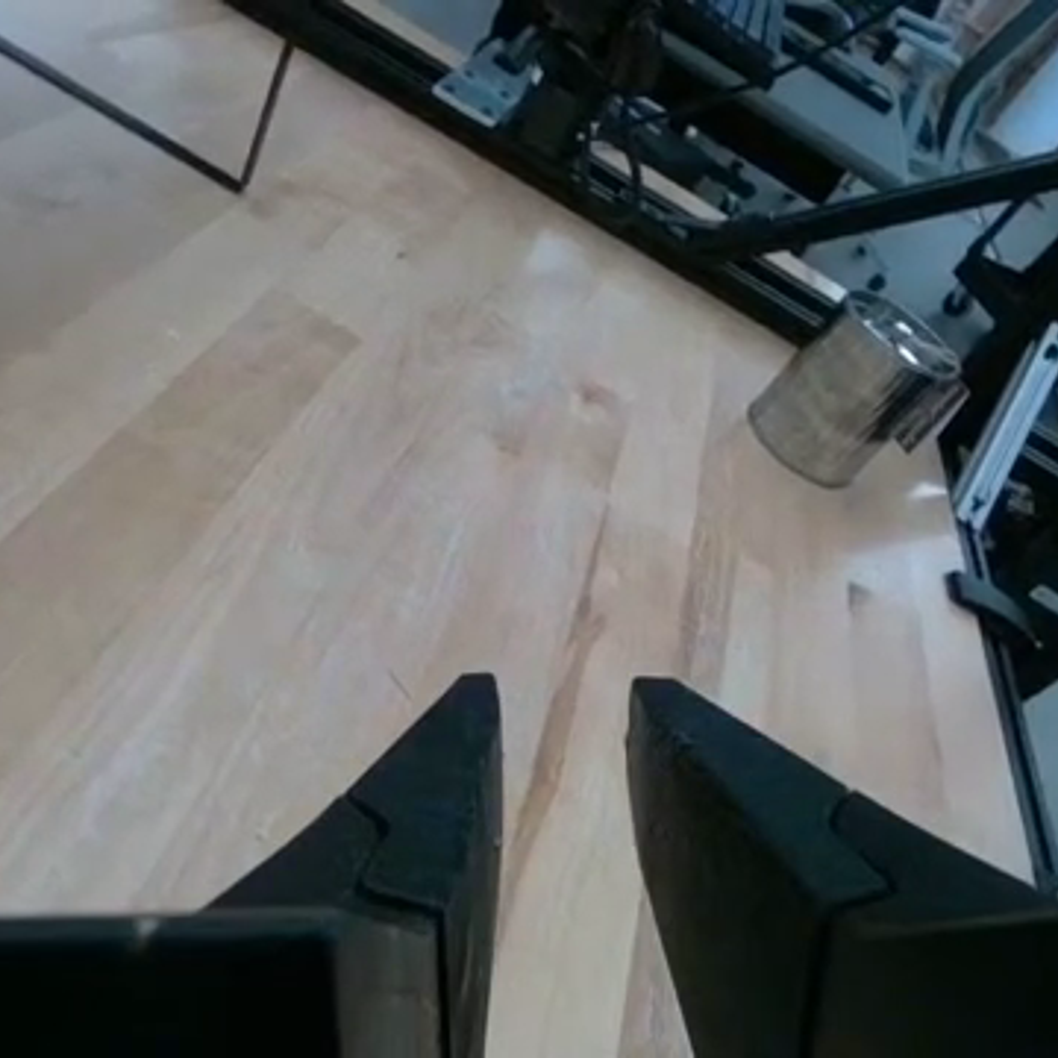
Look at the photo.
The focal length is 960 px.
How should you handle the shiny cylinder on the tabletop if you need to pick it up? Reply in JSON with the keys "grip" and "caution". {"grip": "open the jaws wide and close them gently on the rim or the side", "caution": "the smooth surface may slip, so lift slowly and keep it level in case something is inside"}
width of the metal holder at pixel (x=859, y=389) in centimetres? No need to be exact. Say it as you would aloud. Eleven centimetres
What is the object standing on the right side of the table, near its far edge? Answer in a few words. A shiny cylindrical container
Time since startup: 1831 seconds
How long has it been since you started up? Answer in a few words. 1831 seconds
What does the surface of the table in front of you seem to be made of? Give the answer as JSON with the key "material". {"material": "wood"}
